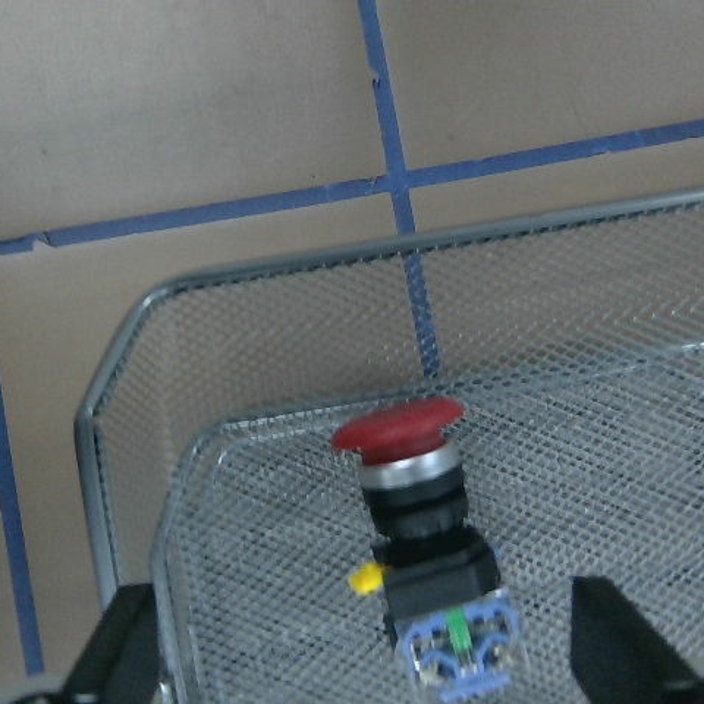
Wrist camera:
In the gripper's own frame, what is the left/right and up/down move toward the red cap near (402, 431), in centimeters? 1.9 to the right, 2.5 up
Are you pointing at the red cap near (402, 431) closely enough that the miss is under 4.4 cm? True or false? true
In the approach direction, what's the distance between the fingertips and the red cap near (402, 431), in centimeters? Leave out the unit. 7.3
